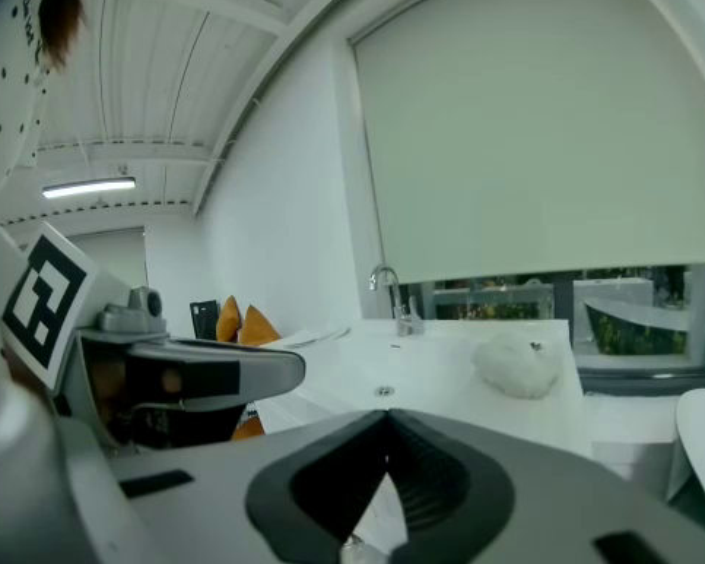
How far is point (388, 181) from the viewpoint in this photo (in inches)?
39.05

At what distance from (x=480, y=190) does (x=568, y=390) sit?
714 millimetres

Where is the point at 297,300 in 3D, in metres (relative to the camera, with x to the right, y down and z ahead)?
(-0.345, 0.111, 1.366)

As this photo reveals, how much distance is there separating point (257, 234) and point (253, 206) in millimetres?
247

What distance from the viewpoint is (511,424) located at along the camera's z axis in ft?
0.74

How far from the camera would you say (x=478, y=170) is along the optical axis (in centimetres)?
69.3

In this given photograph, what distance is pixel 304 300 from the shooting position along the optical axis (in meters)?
1.31

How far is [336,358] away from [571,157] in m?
1.06

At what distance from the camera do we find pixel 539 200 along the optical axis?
555 mm

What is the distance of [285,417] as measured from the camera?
0.61m

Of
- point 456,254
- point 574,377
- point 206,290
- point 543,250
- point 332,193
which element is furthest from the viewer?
point 206,290

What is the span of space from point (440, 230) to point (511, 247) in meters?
0.29

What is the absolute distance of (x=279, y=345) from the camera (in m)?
0.89

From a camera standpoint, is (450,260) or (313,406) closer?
(313,406)

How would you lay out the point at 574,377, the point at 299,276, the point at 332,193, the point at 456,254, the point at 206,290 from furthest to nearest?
the point at 206,290
the point at 299,276
the point at 332,193
the point at 456,254
the point at 574,377

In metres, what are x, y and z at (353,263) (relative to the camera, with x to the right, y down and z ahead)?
(0.005, -0.081, 0.974)

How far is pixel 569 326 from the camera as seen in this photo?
1.776 ft

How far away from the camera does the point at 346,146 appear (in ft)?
3.24

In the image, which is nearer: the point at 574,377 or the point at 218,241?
the point at 574,377

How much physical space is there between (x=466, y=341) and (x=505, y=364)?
273mm

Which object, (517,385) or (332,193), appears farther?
(332,193)

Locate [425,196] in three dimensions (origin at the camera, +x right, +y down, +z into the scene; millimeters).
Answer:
(298, -366, 866)

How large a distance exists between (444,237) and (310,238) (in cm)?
69.7
